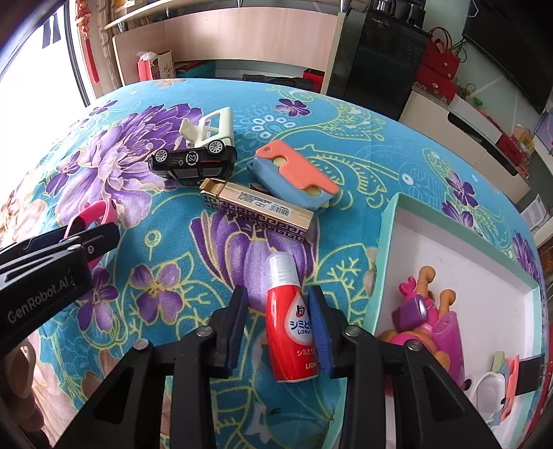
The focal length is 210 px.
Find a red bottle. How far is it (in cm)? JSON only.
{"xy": [292, 354], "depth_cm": 9.2}
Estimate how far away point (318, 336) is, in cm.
8.6
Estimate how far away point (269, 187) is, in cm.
16.0
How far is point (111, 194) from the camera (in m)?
0.153
